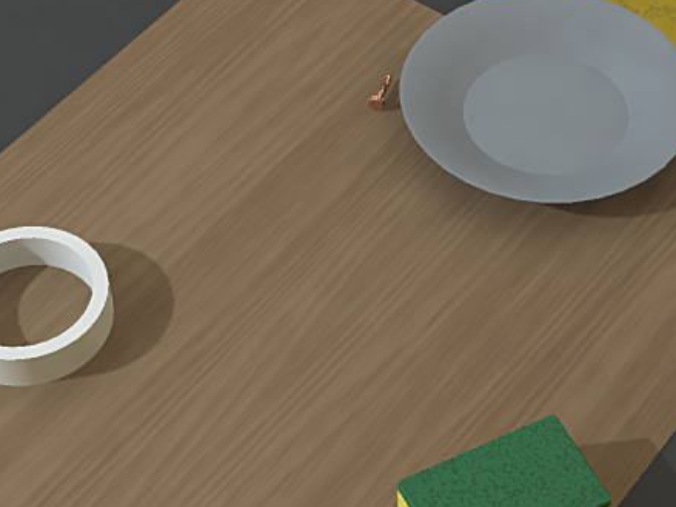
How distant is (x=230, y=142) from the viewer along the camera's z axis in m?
1.121

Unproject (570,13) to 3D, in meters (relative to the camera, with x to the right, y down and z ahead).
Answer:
(0.145, -0.150, 1.161)

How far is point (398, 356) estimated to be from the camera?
1.016 metres

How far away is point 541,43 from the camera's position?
1.158m

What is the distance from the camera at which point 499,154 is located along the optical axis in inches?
43.45

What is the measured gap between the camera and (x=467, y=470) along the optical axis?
0.929 m

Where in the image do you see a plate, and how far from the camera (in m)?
(547, 96), 1.133 m

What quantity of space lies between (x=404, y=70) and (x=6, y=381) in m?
0.304

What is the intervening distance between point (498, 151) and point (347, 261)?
120 mm

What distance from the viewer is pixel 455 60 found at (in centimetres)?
114.4

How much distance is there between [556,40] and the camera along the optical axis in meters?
1.158

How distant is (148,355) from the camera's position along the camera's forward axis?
1022 mm

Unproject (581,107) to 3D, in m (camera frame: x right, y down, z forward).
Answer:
(0.148, -0.089, 1.127)
